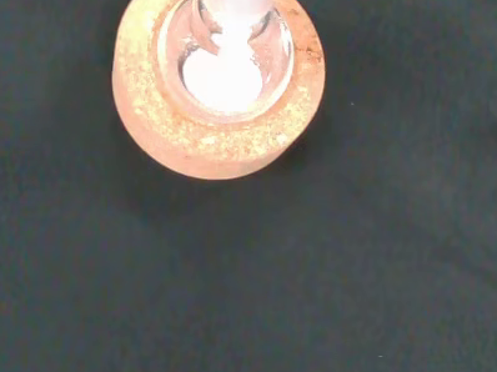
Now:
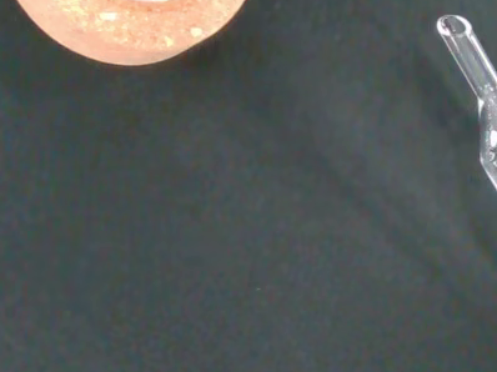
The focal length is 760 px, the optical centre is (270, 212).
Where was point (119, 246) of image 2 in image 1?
[248, 334]
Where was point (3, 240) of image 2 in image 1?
[151, 342]
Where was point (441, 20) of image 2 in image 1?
out of view
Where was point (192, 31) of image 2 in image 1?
[278, 139]
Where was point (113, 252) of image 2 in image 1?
[243, 340]
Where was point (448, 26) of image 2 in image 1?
out of view
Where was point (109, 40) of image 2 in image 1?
[212, 159]
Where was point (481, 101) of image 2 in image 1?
out of view
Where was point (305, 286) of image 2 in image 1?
[424, 348]
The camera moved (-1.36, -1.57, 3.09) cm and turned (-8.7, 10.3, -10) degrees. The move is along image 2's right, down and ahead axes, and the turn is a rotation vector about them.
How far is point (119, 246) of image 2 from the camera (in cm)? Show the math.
Match in image 1: (248, 334)
Lens distortion: small
Corrected for the turn = (248, 334) rotated by (8.7, -10.3, 10) degrees = (99, 202)
Parallax in y = 202 − 246 = -44 px
Pixels from centre = 202 − 212 = -10 px
Depth = (focal length × move down − pixels from centre × move ahead) / parallax = (760 × (-1.57) − (-10) × 3.09) / (-44) = (-1193.2 − (-30.9)) / (-44) = -1162.3 / (-44) = 26.4 cm
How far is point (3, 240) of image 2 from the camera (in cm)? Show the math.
Match in image 1: (151, 342)
Lens distortion: small
Corrected for the turn = (151, 342) rotated by (8.7, -10.3, 10) degrees = (-3, 193)
Parallax in y = 193 − 240 = -47 px
Pixels from centre = 193 − 212 = -19 px
Depth = (focal length × move down − pixels from centre × move ahead) / parallax = (760 × (-1.57) − (-19) × 3.09) / (-47) = (-1193.2 − (-58.71)) / (-47) = -1134.49 / (-47) = 24.1 cm
